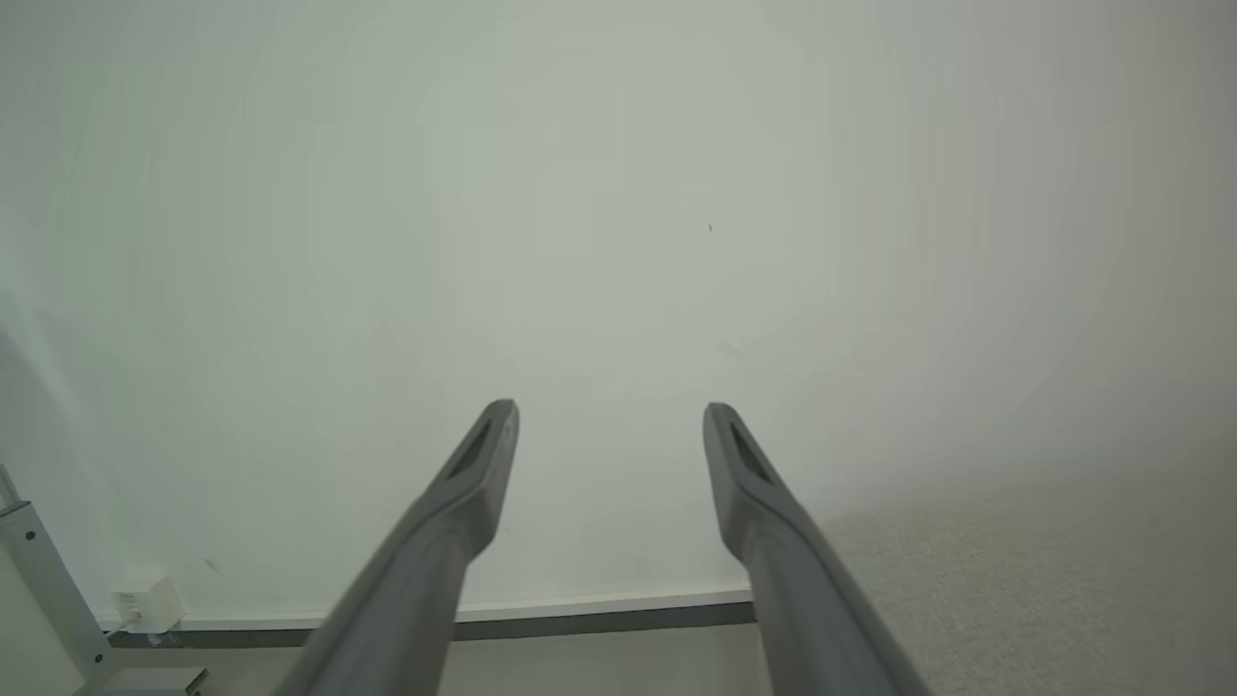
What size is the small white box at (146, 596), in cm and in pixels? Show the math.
Actual span ≈ 11.2 cm
Edges: (142, 570), (153, 633)
Apparent span = √((153 − 142)² + (633 − 570)²) = 64 px
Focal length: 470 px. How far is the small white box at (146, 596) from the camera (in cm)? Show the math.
Depth = focal length × actual span ÷ apparent span = 470 × 11.2 ÷ 64 = 82.2 cm
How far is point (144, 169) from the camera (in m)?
0.60
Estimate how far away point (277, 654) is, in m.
0.80
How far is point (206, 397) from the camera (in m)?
0.69
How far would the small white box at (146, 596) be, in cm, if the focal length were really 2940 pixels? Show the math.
Depth = focal length × actual span ÷ apparent span = 2940 × 11.2 ÷ 64 = 514.5 cm
